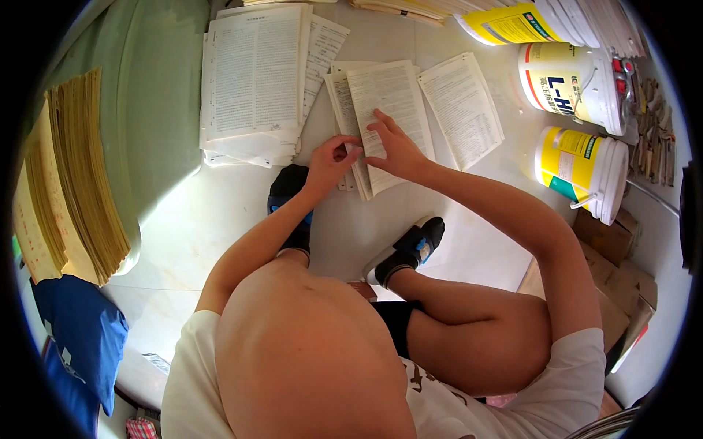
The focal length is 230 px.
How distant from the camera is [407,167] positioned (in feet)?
1.270

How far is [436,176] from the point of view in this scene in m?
0.350

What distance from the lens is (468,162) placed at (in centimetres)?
58.8

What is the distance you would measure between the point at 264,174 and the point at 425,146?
390 mm

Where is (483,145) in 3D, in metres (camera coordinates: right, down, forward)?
(0.386, -0.221, 0.576)

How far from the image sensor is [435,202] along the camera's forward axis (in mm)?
605

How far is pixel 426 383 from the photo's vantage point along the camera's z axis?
202mm

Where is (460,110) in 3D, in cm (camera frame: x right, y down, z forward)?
(28.5, -29.5, 51.6)

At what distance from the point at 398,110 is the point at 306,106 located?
0.691ft

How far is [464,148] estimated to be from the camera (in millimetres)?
565

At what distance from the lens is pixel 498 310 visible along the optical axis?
0.246 meters

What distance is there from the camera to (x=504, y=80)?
0.578 metres

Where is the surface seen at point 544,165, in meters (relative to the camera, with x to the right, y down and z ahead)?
(0.720, -0.202, 0.615)

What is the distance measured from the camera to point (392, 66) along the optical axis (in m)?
0.428

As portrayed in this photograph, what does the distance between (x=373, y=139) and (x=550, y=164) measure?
69.4 centimetres

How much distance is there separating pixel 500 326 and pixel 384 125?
0.406 metres

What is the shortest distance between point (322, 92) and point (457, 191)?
33.6 centimetres

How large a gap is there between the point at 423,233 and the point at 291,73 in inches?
20.03
